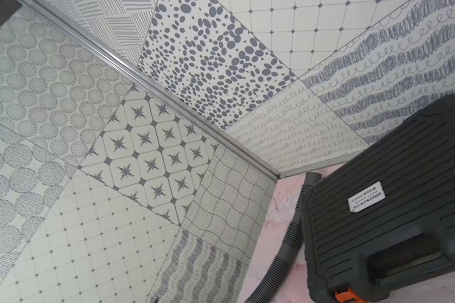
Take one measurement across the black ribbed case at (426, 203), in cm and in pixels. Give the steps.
True size: about 27.5 cm
Edges: (402, 123), (448, 272)
Size in pixels = sqrt((448 - 402)^2 + (272 - 123)^2) = 156 px
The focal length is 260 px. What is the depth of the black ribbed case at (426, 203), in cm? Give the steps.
Depth = focal length * true size / size in pixels = 260 * 27.5 / 156 = 45.8 cm
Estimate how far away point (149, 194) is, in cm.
81.6
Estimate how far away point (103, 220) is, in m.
0.746
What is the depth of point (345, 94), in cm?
58.9
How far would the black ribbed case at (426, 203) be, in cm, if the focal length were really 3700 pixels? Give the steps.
Depth = focal length * true size / size in pixels = 3700 * 27.5 / 156 = 652.2 cm
